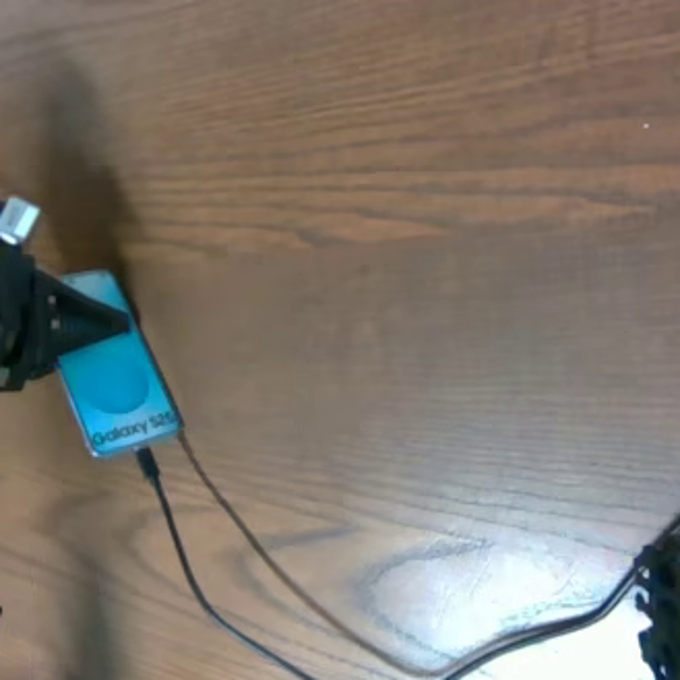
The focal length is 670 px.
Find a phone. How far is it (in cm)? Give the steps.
Position in the image: (120, 402)
Endpoints: (63, 379), (145, 344)
Span in the image = √((145 − 63)² + (379 − 344)²) = 89 px
Physical span ≈ 6.5 cm
Depth = focal length × physical span ÷ span in the image = 670 × 6.5 ÷ 89 = 48.9 cm
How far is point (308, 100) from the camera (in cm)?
44.5
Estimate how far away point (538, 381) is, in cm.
36.8
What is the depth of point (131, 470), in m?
0.533
